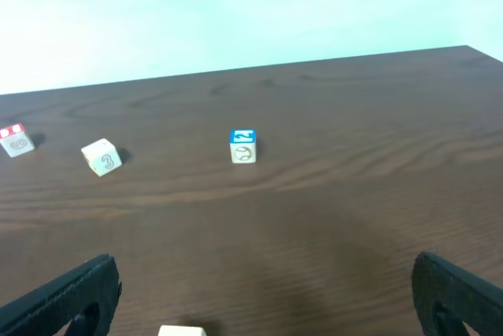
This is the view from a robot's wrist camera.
Question: If this shot were displayed mirrored, like a selfie preview, is the cube at column 16, row 143 on the right or left of the block at column 101, row 154?
A. right
B. left
Answer: A

Question: If you reflected this image in a mirror held along its bottom edge, would the reflection show the block at column 101, row 154 to the left or right of the cube at column 16, row 143?
A. left
B. right
Answer: B

